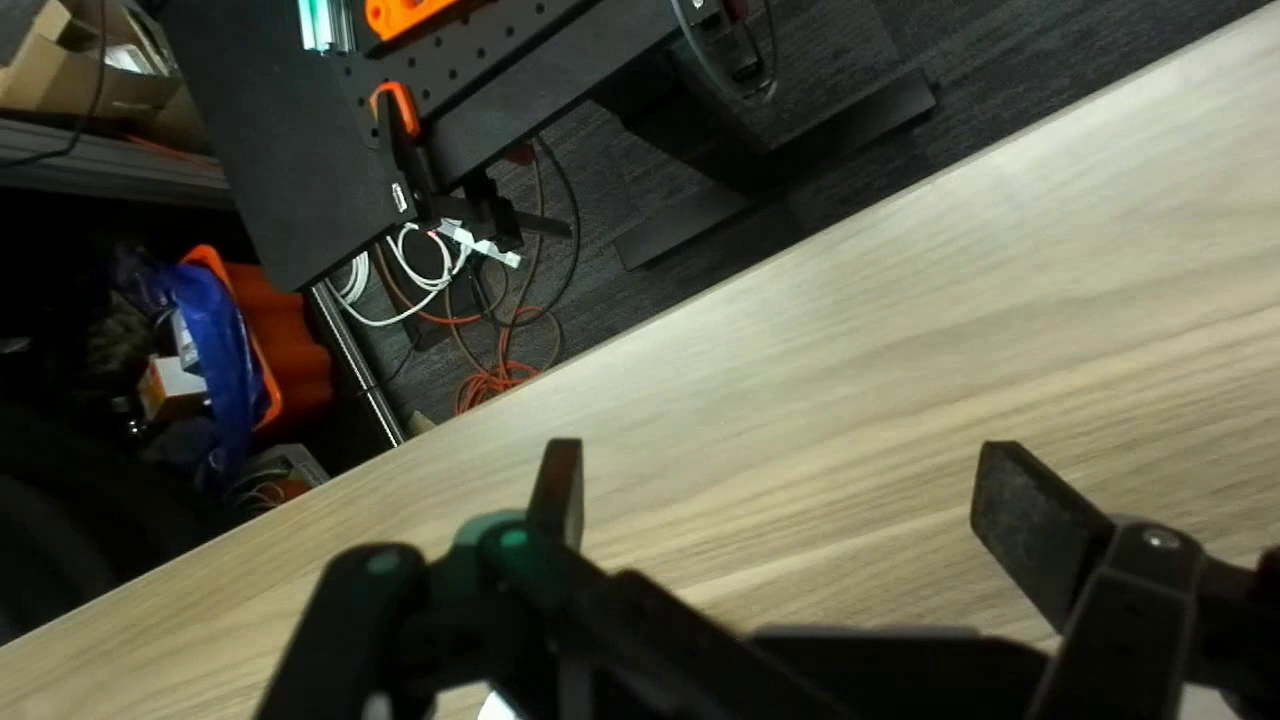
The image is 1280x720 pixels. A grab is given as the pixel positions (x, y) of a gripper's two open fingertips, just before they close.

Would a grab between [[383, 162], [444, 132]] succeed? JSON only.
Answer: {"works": true}

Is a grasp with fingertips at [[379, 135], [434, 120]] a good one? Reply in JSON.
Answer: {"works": true}

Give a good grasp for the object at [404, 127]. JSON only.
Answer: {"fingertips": [[395, 233], [456, 167]]}

